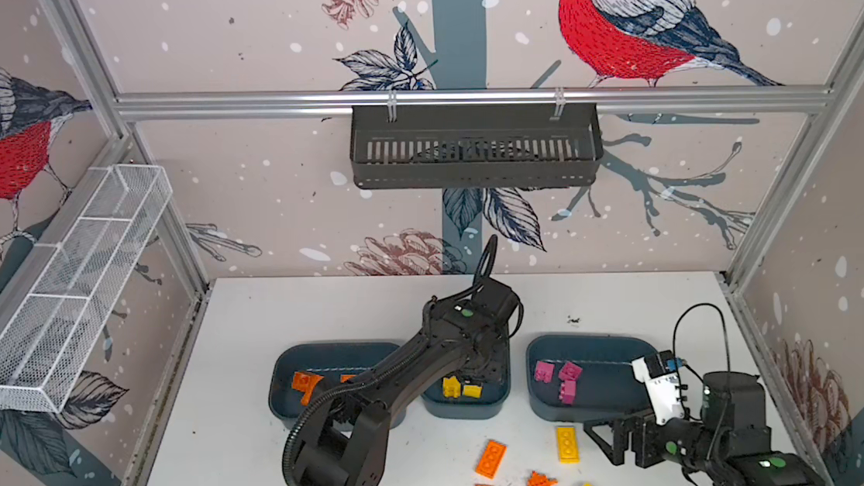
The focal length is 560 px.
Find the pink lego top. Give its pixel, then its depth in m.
(570, 373), 1.061 m
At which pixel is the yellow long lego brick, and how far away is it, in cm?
(567, 439), 98.4 cm
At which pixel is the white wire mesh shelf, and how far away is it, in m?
(46, 350), 0.729 m
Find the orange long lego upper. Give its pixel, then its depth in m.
(492, 453), 0.968 m
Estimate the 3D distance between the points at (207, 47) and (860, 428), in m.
1.229
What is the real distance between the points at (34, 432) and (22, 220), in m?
0.297
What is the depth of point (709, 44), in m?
0.921
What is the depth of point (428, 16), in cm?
89.6
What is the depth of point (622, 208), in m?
1.166
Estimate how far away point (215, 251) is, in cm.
123.4
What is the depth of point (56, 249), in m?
0.787
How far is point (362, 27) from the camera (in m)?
0.901
